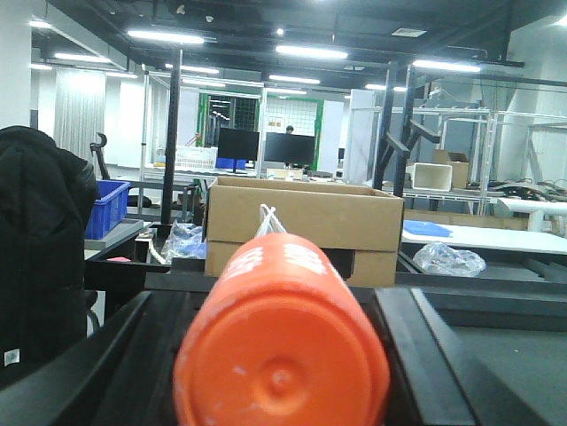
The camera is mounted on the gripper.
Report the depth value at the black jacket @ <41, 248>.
approx. 94.1 cm
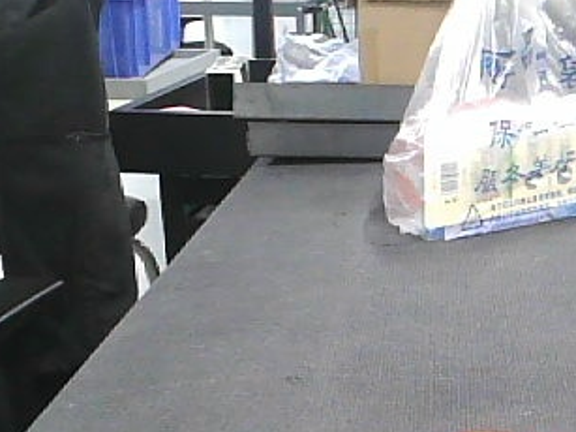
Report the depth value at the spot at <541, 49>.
approx. 73.7 cm
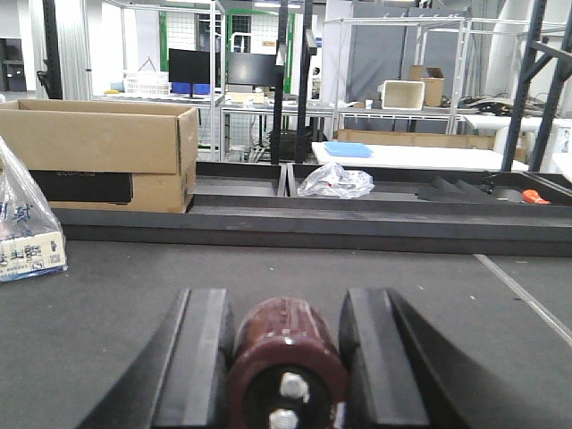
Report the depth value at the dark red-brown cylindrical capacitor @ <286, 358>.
approx. 9.1 cm
